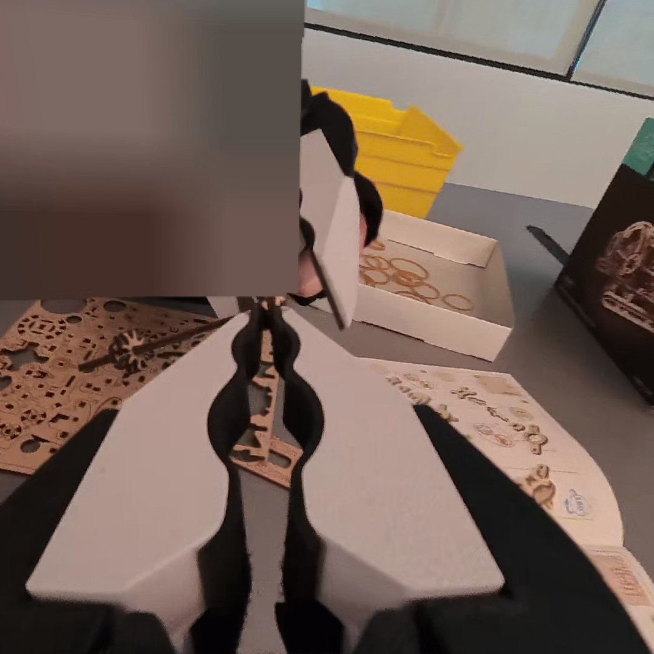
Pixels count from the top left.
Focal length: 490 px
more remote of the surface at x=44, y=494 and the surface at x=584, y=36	the surface at x=584, y=36
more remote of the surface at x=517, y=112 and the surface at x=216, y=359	the surface at x=517, y=112
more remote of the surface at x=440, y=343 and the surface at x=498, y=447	the surface at x=440, y=343
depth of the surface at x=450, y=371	38.4 centimetres
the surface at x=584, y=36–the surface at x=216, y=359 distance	337.9 centimetres
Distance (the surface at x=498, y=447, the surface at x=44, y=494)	27.9 centimetres
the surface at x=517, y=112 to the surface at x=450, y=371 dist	295.1 centimetres
